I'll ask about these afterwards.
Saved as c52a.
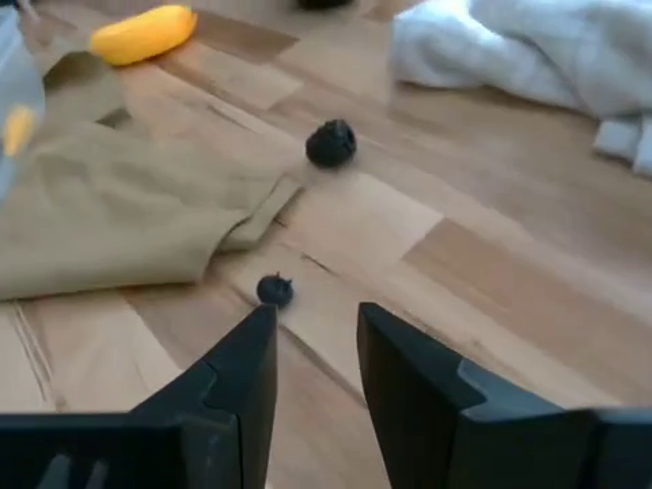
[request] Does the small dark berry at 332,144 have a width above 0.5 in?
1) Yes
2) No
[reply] 1
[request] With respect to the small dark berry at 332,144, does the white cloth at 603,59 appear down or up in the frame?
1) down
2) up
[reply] 2
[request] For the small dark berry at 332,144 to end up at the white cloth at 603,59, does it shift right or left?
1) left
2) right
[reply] 2
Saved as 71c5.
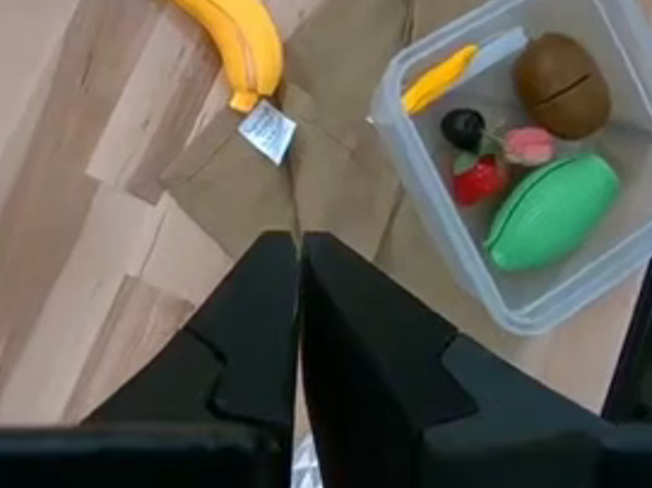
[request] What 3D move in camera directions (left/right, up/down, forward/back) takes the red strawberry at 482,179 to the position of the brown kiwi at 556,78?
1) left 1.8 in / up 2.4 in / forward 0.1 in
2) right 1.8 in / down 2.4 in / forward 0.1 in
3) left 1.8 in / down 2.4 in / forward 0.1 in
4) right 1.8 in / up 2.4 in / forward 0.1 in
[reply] 4
